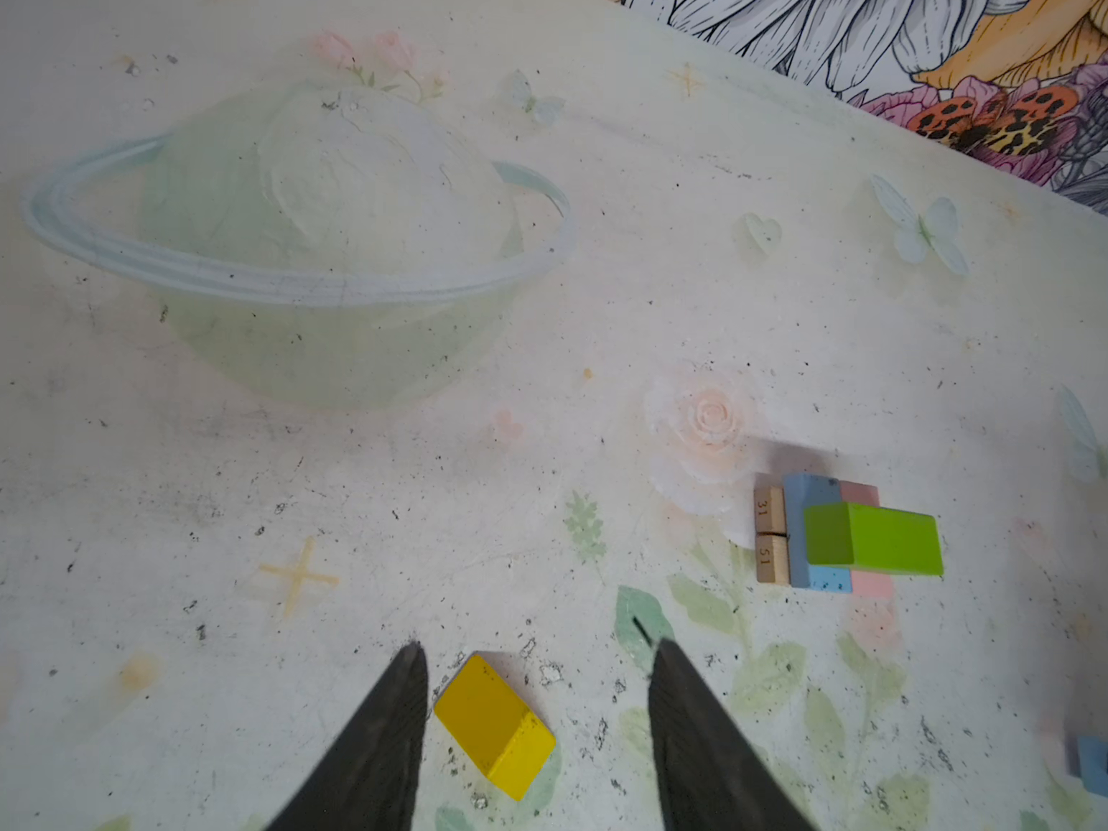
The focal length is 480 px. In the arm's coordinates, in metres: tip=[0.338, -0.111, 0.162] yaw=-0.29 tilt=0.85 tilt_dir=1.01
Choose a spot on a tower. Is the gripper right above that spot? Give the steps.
Tower: at (846, 535)
Spot straight below the gripper: (444, 625)
Error right in the picture ≈ 0.190 m
Error up in the picture ≈ 0.037 m
Picture right, in the arm's axes = (cos(yaw), sin(yaw)) = (cos(-0.29), sin(-0.29)) = (0.958, -0.286)
Picture up, in the arm's axes = (-sin(yaw), cos(yaw)) = (0.286, 0.958)
Move = error right * picture right + error up * picture up = 0.190 * (0.958, -0.286) + 0.037 * (0.286, 0.958) = (0.193, -0.019) m
New position = tip + move = (0.338, -0.111) + (0.193, -0.019) = (0.531, -0.130) m
Length of the move = sqrt(0.193^2 + (-0.019)^2) = 0.194 m
Lined up (within 0.02 m)? 0.194 >= 0.02, so no
